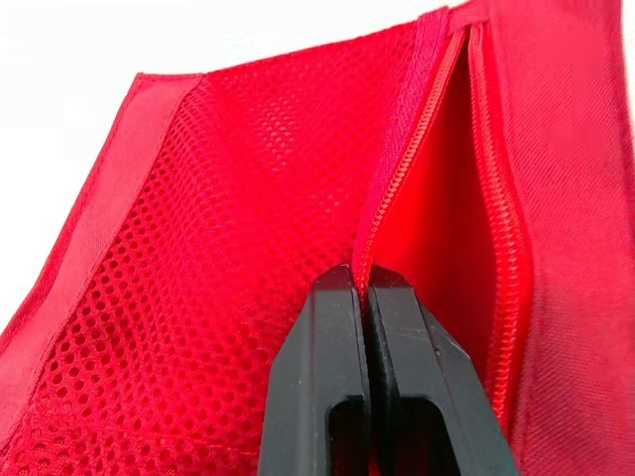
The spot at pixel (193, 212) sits 12.9 centimeters from the camera.
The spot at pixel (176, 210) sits 13.3 centimeters from the camera.
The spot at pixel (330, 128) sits 12.6 centimeters from the camera.
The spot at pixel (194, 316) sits 10.7 centimeters from the camera.
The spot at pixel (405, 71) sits 11.6 centimeters from the camera.
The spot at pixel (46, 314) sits 12.6 centimeters from the camera.
